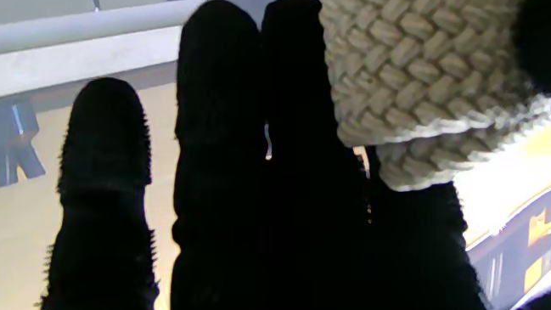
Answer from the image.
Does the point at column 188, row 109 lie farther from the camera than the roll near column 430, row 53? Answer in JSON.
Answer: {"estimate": true}
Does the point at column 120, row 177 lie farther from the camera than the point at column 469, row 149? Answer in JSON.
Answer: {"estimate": true}
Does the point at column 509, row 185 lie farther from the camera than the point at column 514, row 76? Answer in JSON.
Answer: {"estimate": true}
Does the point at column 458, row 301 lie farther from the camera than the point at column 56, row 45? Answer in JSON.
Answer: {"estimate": false}
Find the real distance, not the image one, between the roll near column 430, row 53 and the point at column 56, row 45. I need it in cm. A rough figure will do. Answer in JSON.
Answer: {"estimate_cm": 31}
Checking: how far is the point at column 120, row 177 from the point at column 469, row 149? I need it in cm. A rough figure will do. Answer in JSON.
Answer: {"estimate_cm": 7}
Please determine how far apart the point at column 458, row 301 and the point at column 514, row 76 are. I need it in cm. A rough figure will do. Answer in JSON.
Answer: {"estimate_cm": 5}
